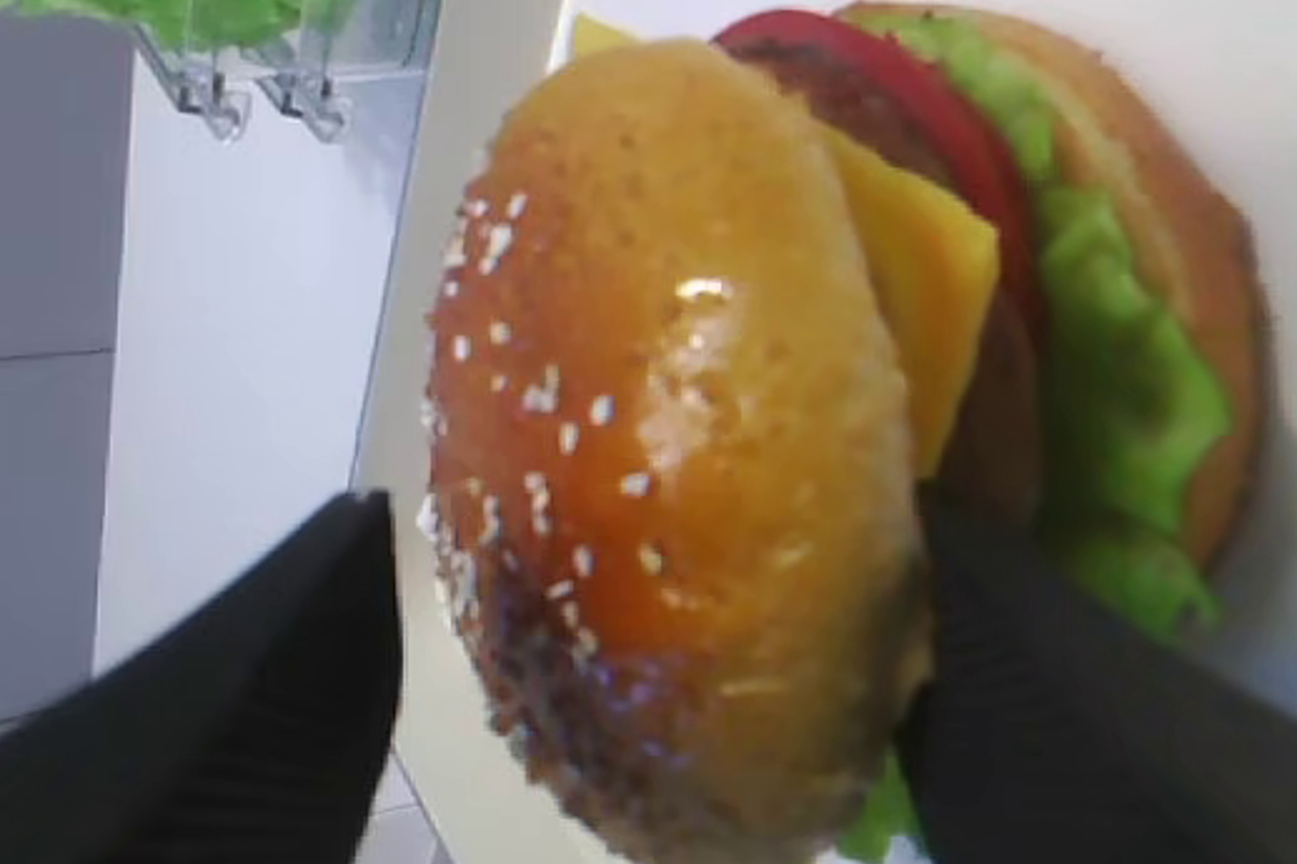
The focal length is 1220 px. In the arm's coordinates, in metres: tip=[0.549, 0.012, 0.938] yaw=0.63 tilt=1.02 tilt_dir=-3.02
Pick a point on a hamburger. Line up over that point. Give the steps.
Hamburger: at (672, 447)
Where the gripper would land: (634, 622)
Error right in the image ≈ 0.022 m
Error up in the image ≈ 0.018 m
Image right, in the arm's axes = (cos(yaw), sin(yaw)) = (cos(0.63), sin(0.63)) = (0.808, 0.589)
Image up, in the arm's axes = (-sin(yaw), cos(yaw)) = (-0.589, 0.808)
Move = error right * image right + error up * image up = 0.022 * (0.808, 0.589) + 0.018 * (-0.589, 0.808) = (0.007, 0.028) m
Goal = tip + move = (0.549, 0.012) + (0.007, 0.028) = (0.556, 0.040) m
Distance to move = sqrt(0.007^2 + 0.028^2) = 0.029 m
Lined up already (within 0.02 m)? 0.029 >= 0.02, so no
